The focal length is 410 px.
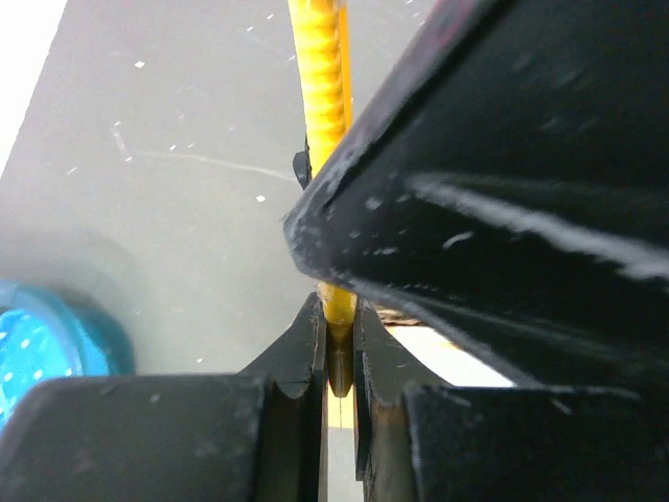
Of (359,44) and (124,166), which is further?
(124,166)

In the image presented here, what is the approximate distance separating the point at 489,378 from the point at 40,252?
0.485 metres

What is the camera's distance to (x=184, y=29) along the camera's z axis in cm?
37.9

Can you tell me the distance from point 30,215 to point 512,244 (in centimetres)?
55.4

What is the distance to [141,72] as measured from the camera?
39.8cm

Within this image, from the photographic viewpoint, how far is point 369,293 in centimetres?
7.1

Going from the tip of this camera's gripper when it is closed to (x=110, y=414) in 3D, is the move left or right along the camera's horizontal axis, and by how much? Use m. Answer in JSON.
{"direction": "left", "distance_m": 0.019}

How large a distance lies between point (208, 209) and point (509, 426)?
38.2cm

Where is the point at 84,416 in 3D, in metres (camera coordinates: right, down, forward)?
(-0.020, 0.013, 0.032)

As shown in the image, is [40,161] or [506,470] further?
[40,161]

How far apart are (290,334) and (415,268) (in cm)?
5.1

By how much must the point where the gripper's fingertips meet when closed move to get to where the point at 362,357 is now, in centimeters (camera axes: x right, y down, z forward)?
(0.4, 0.5, -5.6)

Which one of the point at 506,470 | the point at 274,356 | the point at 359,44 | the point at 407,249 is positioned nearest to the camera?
the point at 506,470

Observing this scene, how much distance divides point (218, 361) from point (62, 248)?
8.90 inches

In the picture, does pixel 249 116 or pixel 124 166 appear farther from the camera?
pixel 124 166

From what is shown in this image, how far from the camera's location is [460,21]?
0.124ft

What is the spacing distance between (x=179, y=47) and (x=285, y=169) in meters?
0.163

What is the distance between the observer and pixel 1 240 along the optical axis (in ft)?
1.561

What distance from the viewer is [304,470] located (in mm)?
74

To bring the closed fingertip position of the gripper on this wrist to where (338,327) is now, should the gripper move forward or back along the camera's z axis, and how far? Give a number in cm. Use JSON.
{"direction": "back", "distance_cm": 3.6}

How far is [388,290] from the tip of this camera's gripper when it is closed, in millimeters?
82

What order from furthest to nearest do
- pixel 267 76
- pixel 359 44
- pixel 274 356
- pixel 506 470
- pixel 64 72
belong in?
pixel 64 72 → pixel 267 76 → pixel 359 44 → pixel 274 356 → pixel 506 470

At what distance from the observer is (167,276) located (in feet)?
1.323

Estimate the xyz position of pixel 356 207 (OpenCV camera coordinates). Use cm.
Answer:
(0.3, -0.7, 6.1)

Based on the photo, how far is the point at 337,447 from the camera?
1.175ft

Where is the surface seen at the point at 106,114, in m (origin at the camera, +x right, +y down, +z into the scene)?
(-0.240, -0.141, 0.415)

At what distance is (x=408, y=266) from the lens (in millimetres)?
63
